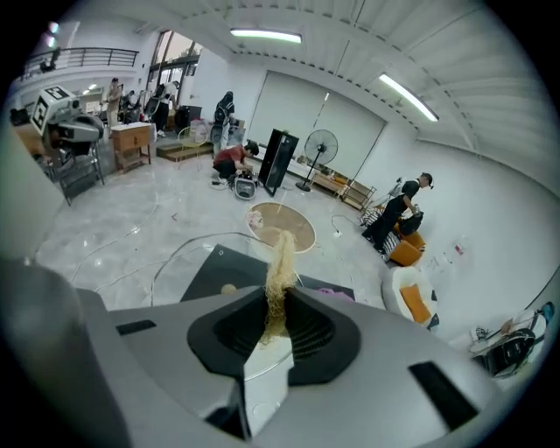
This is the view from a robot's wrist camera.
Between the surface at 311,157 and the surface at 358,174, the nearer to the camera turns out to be the surface at 311,157.
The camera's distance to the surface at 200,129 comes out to 290 cm.
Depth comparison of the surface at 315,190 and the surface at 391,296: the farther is the surface at 315,190.
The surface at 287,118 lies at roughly 318 cm from the camera.
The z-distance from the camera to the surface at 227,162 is 203 cm.
